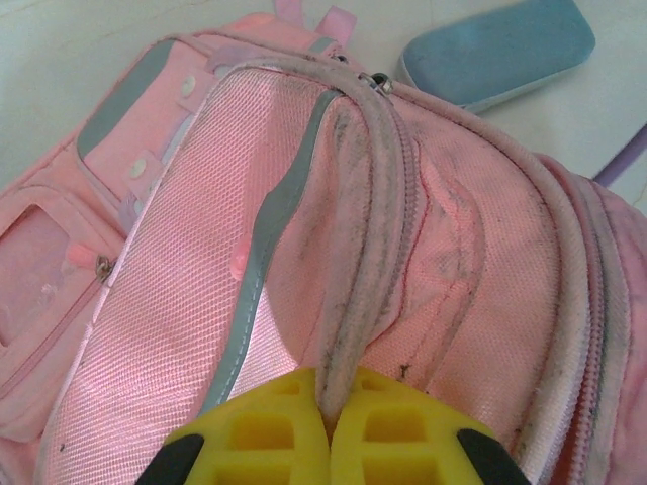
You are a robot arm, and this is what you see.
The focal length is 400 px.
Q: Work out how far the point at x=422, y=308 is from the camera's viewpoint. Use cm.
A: 9.4 centimetres
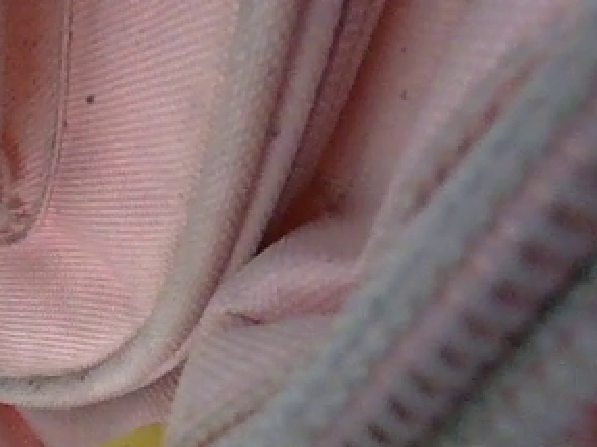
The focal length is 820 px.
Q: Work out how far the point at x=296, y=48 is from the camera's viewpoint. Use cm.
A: 8.9 centimetres
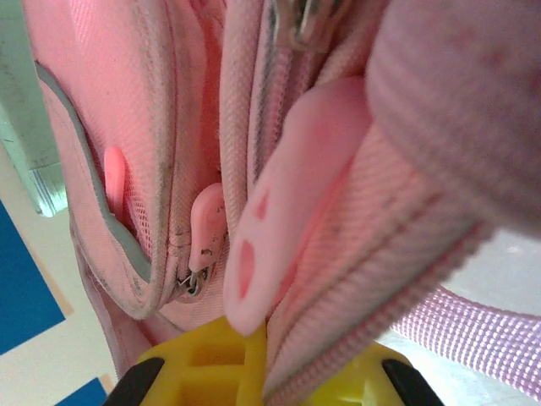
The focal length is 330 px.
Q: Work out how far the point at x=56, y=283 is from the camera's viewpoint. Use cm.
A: 56.3 centimetres
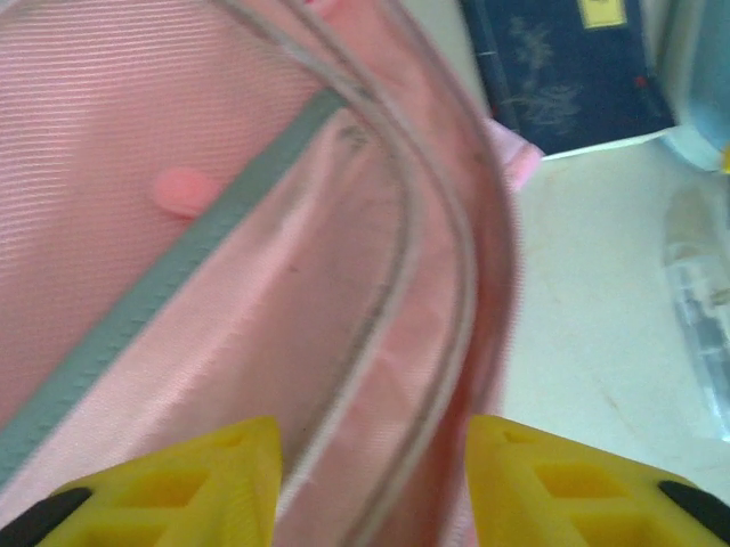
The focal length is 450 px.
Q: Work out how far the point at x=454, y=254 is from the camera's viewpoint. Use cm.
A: 17.3 centimetres
